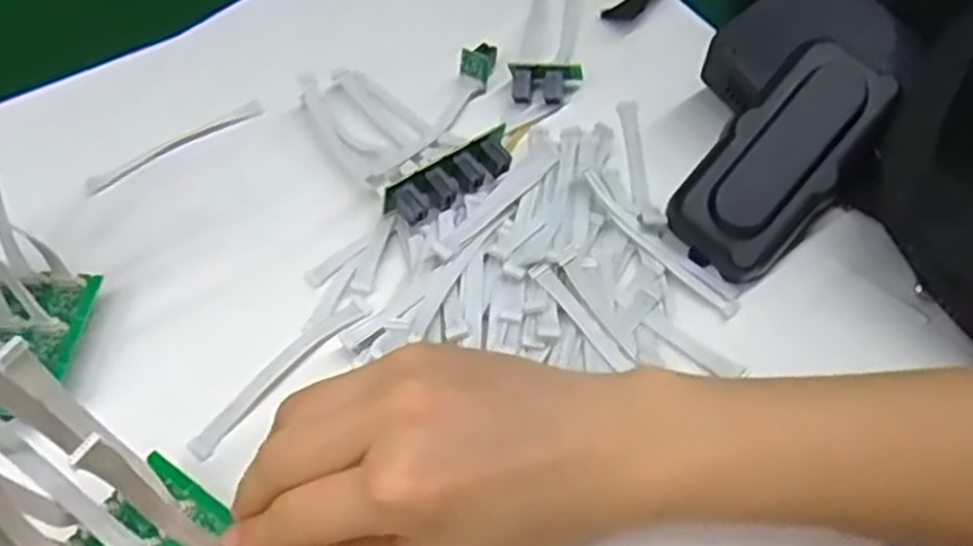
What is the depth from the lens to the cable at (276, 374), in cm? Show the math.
Edges: (190, 453), (362, 299)
Physical size across the view ~ 9.5 cm
Size in pixels = sqrt((362 - 190)**2 + (453 - 299)**2) = 231 px
Focal length ~ 810 px
Distance = focal length * physical size / size in pixels = 810 * 9.5 / 231 = 33.3 cm
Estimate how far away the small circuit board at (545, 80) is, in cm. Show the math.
Edges: (511, 75), (583, 76)
Physical size across the view ~ 3.7 cm
Size in pixels = sqrt((583 - 511)**2 + (76 - 75)**2) = 72 px
Distance = focal length * physical size / size in pixels = 810 * 3.7 / 72 = 41.6 cm
